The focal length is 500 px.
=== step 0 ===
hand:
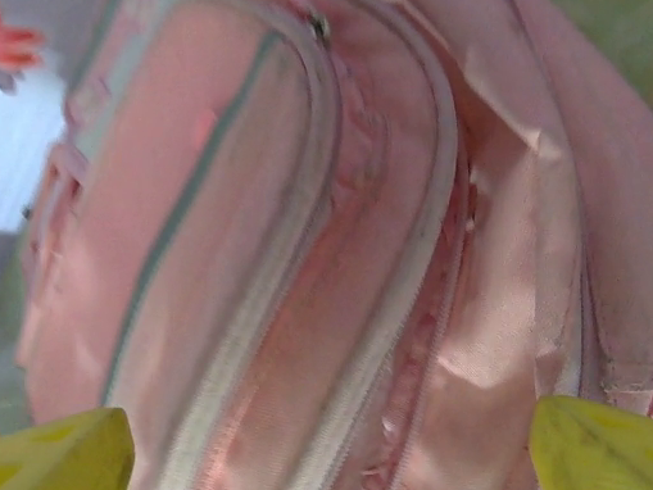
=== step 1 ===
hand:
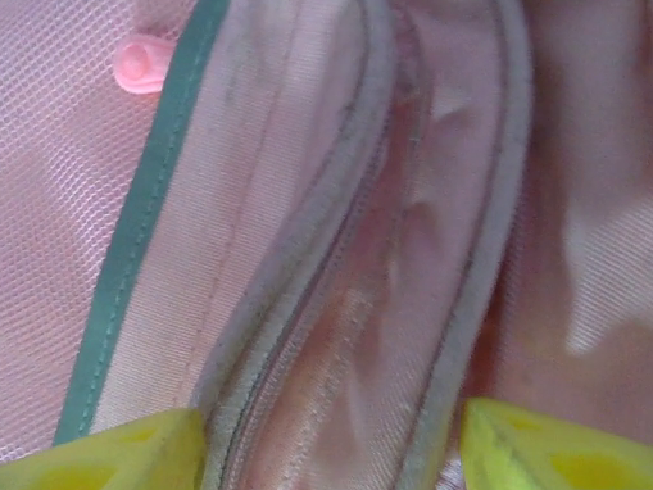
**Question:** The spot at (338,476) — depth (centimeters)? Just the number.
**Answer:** 9.4

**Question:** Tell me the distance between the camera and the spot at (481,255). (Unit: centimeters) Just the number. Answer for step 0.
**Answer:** 15.2

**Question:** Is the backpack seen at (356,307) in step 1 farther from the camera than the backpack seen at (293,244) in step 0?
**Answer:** No

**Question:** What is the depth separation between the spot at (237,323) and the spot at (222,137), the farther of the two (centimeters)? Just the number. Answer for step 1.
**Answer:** 2.6

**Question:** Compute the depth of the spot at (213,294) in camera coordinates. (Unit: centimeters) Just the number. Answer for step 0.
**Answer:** 14.8

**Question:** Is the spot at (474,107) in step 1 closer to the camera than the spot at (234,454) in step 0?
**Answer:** Yes

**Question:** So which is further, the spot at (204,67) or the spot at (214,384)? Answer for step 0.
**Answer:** spot at (204,67)

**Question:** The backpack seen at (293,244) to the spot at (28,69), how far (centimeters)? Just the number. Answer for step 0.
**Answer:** 44.8

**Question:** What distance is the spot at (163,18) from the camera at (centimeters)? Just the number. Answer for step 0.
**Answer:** 21.3

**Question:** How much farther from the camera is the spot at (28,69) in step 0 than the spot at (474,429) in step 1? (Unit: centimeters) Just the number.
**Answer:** 37.0

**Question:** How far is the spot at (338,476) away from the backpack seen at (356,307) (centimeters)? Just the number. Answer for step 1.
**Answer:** 3.1

